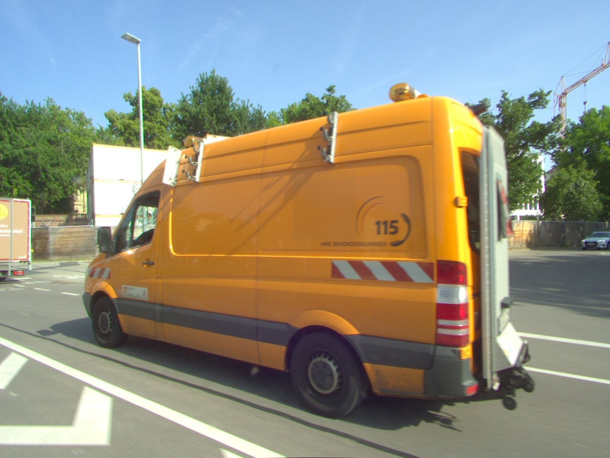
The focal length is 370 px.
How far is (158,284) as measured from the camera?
14.6 ft

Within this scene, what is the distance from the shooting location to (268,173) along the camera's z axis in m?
3.63

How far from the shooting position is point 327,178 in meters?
3.23

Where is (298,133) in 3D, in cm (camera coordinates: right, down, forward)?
(-6, -86, 353)

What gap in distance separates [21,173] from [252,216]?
4500 cm

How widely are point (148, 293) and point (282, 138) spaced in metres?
2.54

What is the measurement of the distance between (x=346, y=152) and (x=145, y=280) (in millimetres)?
3055

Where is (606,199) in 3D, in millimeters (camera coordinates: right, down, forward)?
(38179, -3603, 46940)

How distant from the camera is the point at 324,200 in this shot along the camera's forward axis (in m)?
3.21

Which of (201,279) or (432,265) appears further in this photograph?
(201,279)

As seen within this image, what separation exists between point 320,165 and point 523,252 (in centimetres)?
171

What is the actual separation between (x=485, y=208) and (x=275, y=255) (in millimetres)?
1808

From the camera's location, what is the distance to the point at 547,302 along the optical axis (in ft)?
28.3

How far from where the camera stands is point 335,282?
306 centimetres

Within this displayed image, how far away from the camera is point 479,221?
2522 mm

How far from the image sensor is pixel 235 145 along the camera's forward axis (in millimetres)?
3987

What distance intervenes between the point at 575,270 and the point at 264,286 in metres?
18.0

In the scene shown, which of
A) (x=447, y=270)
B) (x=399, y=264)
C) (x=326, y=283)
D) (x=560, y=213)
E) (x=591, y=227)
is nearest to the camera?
(x=447, y=270)

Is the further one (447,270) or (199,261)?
(199,261)

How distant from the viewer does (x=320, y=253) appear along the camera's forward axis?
3.21m

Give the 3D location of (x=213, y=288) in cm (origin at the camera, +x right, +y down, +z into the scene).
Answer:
(-95, 59, 389)

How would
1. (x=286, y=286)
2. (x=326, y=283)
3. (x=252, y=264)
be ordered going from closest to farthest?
(x=326, y=283) → (x=286, y=286) → (x=252, y=264)

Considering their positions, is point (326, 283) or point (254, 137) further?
point (254, 137)
